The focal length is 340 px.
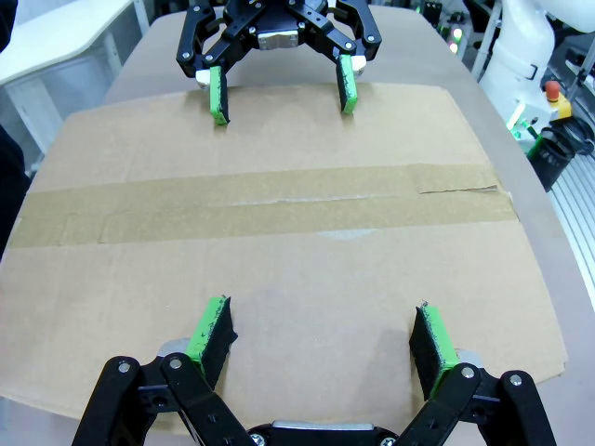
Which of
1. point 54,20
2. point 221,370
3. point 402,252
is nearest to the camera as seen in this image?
point 221,370

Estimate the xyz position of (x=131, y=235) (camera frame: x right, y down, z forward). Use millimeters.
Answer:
(-96, 4, 179)

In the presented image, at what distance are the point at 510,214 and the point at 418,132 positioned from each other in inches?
3.45

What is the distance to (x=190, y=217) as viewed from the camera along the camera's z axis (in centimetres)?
18.5

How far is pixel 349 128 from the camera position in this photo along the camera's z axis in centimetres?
22.7

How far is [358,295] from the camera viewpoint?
0.159 m

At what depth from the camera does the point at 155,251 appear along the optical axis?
17.3 cm

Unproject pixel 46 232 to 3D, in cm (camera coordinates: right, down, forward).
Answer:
(-16.5, 0.3, 17.9)

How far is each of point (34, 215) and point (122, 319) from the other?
0.389 ft

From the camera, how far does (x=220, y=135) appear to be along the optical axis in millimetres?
225

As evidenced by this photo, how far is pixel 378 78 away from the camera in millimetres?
444

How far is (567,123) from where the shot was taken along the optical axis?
595 mm

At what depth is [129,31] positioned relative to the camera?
105.7 centimetres

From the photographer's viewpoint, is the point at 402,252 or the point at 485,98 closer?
the point at 402,252

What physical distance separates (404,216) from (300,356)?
0.315ft

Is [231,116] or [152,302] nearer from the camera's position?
[152,302]

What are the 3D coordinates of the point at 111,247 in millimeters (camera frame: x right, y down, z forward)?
(-108, 11, 174)

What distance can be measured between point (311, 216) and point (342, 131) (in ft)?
0.251

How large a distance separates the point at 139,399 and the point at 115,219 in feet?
0.424

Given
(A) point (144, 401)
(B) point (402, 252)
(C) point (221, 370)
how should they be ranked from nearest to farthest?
(A) point (144, 401) < (C) point (221, 370) < (B) point (402, 252)

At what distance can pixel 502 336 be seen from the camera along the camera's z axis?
14.3cm

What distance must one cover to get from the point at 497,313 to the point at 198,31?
27.0cm

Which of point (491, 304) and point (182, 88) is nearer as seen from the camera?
point (491, 304)
